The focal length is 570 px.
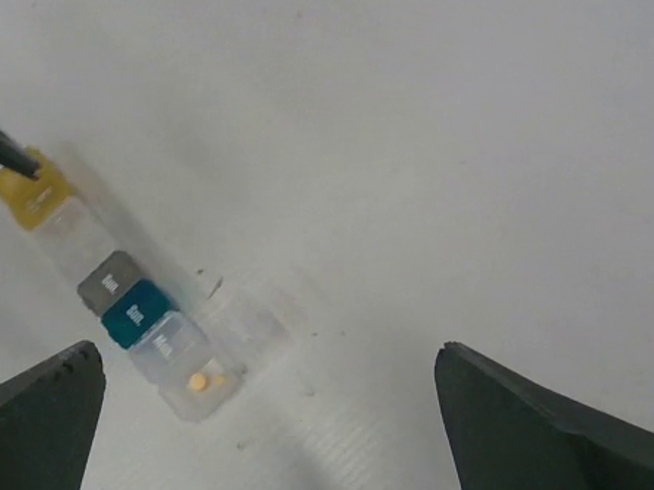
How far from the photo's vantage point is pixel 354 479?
301mm

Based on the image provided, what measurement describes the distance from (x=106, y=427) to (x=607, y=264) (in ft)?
1.007

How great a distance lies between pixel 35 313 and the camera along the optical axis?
0.365 m

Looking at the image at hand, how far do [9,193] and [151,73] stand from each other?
0.454ft

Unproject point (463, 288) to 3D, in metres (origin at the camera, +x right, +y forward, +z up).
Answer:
(0.078, 0.335, -0.026)

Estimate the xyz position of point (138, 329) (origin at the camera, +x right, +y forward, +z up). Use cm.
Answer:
(-11.2, 32.5, -5.0)

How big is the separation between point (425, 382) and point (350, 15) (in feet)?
0.879

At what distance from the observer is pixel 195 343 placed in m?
0.321

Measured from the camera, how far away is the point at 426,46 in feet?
1.332

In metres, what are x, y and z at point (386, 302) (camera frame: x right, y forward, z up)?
(0.035, 0.338, -0.034)

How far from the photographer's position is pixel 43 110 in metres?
0.434

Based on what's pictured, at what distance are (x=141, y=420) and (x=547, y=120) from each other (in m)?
0.310

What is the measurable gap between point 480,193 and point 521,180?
0.025 metres

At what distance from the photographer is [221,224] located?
37.3 centimetres

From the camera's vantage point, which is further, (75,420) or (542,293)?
(542,293)

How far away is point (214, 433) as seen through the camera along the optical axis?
319mm

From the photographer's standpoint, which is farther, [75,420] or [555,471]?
[75,420]

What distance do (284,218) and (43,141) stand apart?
0.675 feet

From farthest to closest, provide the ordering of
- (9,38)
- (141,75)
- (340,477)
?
(9,38) → (141,75) → (340,477)

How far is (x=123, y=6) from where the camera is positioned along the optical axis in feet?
1.526

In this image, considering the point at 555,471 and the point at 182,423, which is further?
the point at 182,423

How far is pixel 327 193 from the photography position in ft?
1.218

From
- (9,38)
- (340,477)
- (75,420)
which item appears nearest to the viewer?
(75,420)
